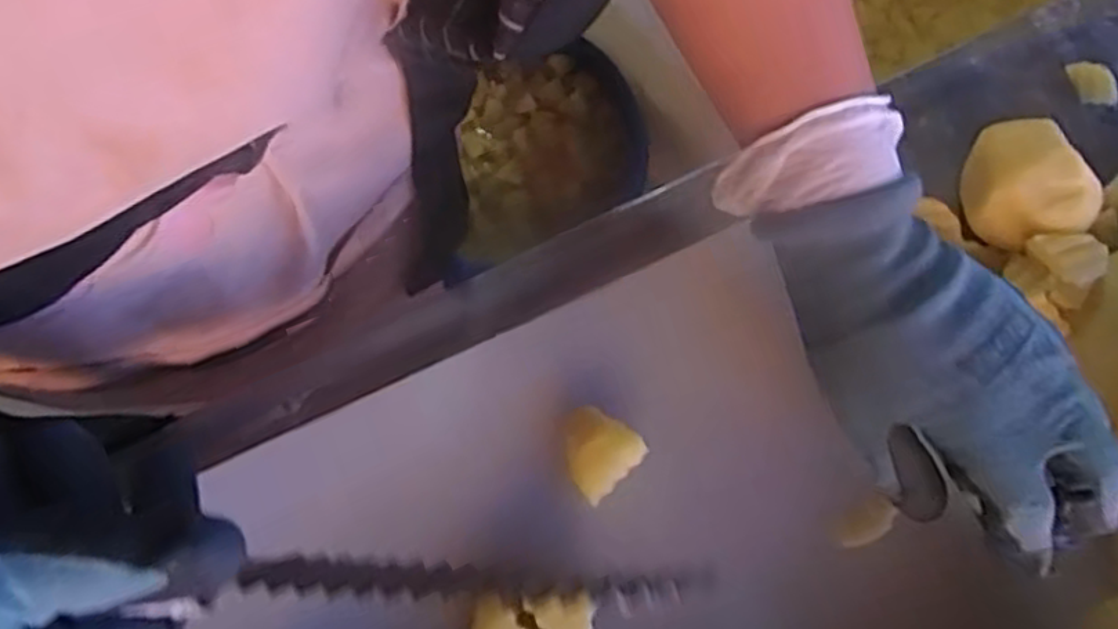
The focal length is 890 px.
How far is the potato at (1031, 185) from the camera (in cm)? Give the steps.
Edge pixels: (959, 185), (1102, 185)
Actual size ~ 6.7 cm
Size in the image = 1102 - 959 = 143 px
Depth = focal length * actual size / size in the image = 890 * 6.7 / 143 = 41.7 cm
